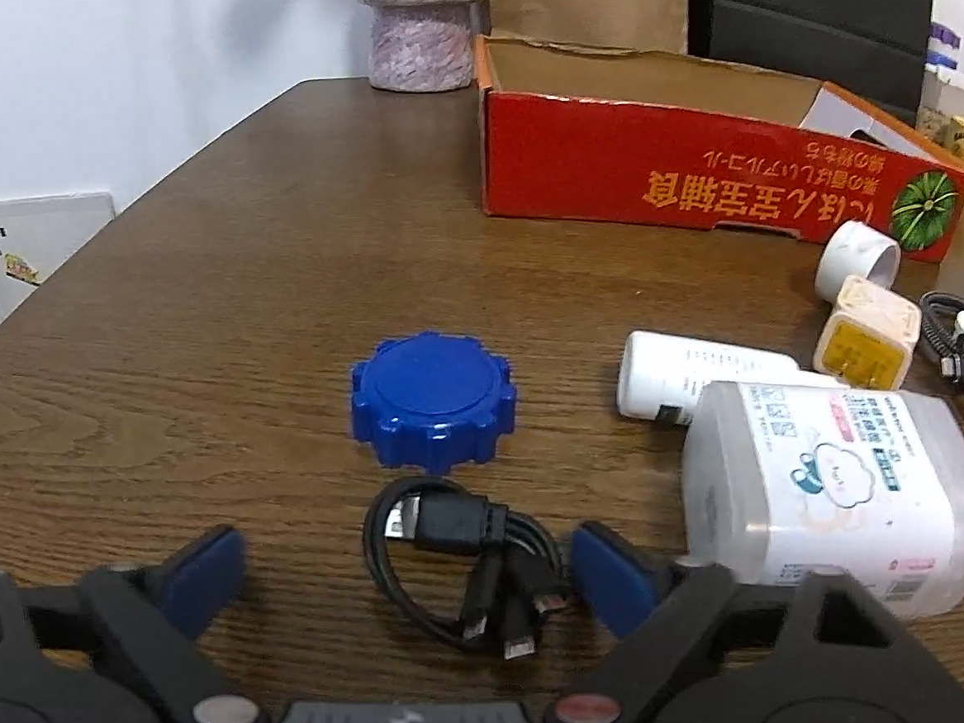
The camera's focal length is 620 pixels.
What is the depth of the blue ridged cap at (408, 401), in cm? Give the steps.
Actual size ≈ 5.0 cm
Endpoints: (350, 399), (516, 406)
Apparent size = √((516 − 350)² + (406 − 399)²) = 166 px
Depth = focal length × actual size / apparent size = 620 × 5.0 / 166 = 18.7 cm
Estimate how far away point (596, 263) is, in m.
0.279
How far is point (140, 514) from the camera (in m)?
0.172
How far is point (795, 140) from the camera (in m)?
0.261
